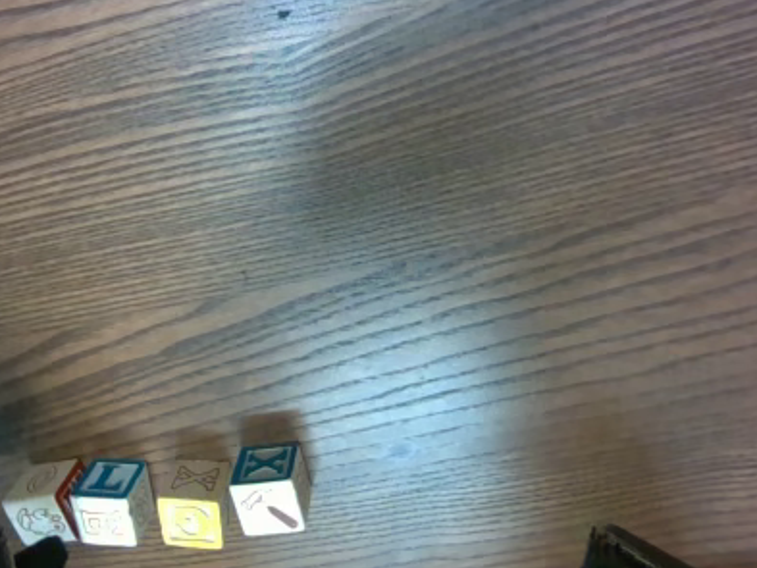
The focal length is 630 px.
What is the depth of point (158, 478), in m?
0.326
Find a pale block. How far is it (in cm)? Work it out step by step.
Location: (112, 495)
Edge pixels: (112, 461), (112, 545)
Size in pixels = 545 - 461 = 84 px
Real size ≈ 4.1 cm
Depth = focal length × real size / size in pixels = 630 × 4.1 / 84 = 30.8 cm
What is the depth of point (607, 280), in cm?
24.8
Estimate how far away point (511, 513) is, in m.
0.305
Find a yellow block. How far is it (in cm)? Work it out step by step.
Location: (189, 516)
Edge pixels: (160, 522), (220, 522)
Size in pixels = 220 - 160 = 60 px
Real size ≈ 2.9 cm
Depth = focal length × real size / size in pixels = 630 × 2.9 / 60 = 30.4 cm
